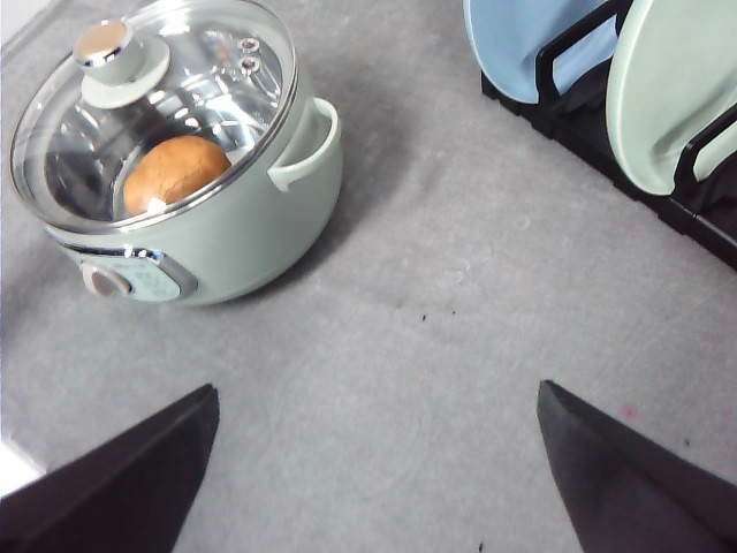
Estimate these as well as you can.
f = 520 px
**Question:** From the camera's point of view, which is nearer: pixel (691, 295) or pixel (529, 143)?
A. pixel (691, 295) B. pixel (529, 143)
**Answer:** A.

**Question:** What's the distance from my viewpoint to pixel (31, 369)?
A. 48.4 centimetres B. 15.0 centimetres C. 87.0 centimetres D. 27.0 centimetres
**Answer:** A.

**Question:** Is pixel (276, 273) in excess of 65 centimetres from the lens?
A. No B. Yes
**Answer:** A.

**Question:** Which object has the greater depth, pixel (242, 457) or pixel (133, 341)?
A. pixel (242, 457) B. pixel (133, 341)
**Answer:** B.

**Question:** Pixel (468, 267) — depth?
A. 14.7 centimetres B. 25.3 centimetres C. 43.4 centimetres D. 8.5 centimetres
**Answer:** C.

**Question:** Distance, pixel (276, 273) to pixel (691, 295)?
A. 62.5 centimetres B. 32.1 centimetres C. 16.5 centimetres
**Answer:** B.

